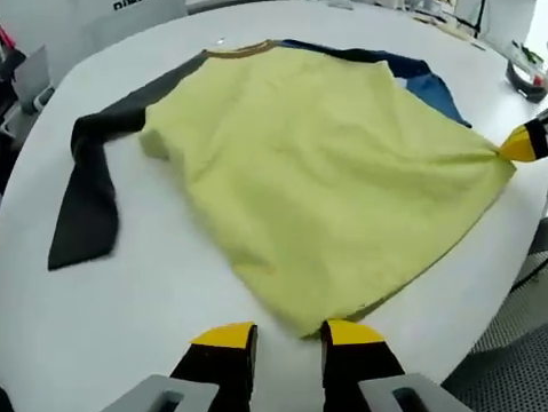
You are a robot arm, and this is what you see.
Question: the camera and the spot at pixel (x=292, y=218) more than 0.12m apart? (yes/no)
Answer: yes

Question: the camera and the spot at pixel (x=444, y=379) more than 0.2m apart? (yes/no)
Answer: no

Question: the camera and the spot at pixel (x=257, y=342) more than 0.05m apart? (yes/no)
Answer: yes

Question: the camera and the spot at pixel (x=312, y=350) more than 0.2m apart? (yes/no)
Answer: no

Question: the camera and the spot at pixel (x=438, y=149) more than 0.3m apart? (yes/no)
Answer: no

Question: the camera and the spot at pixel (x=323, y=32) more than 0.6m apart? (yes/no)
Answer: no

